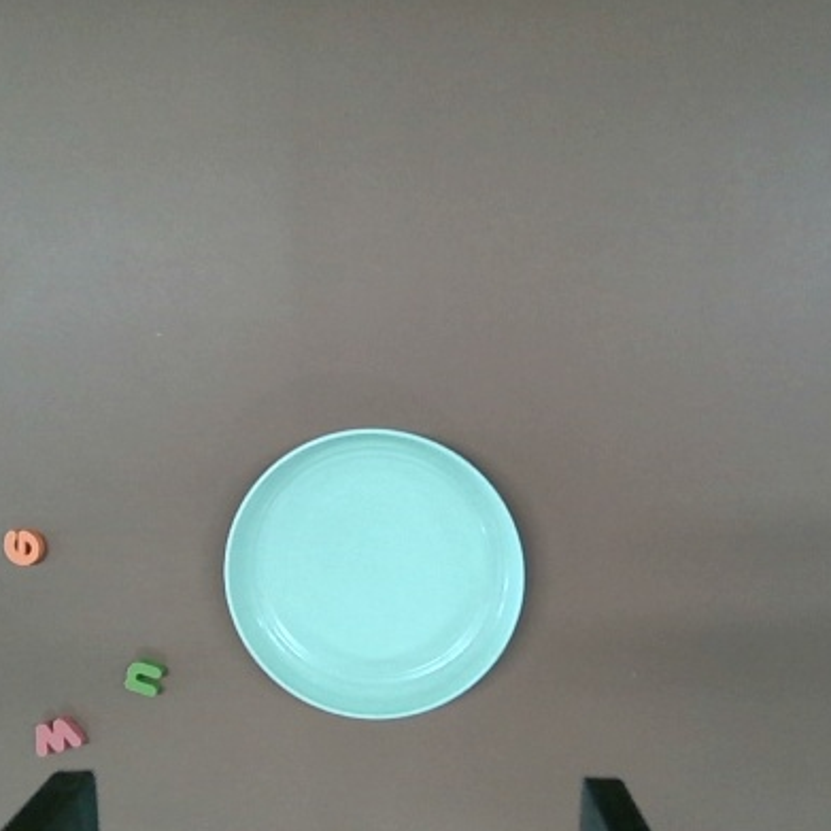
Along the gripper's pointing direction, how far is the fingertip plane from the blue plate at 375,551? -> 398 mm
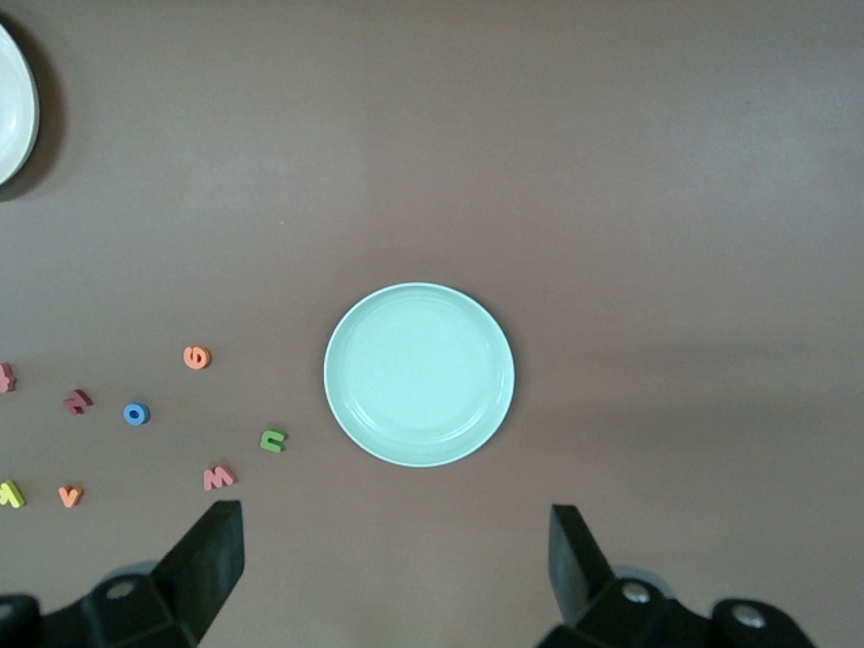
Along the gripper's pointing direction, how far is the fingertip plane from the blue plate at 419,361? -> 398 mm
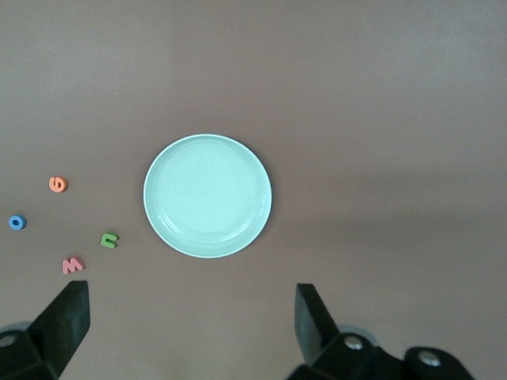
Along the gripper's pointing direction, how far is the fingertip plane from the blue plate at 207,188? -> 398 mm
